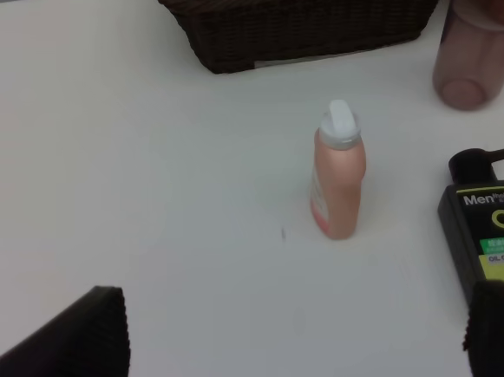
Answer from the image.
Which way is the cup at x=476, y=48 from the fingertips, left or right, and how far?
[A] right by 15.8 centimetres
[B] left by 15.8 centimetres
A

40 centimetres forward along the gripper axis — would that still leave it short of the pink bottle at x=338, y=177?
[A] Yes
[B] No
B

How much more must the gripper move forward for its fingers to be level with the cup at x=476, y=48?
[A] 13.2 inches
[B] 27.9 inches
A

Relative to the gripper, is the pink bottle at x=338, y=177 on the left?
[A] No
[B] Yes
A

